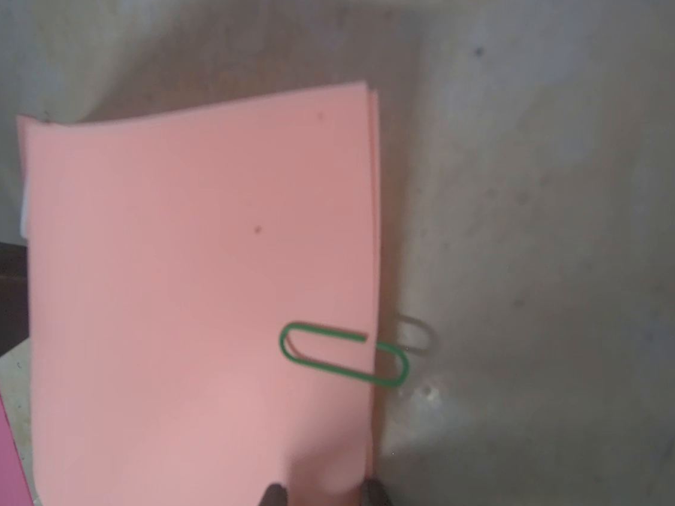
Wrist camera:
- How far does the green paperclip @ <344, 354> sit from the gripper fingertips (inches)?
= 1.4
